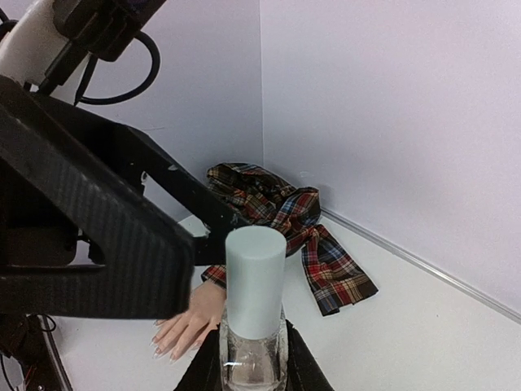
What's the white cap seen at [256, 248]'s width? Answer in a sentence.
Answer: The width of the white cap seen at [256, 248] is 0.5 inches.
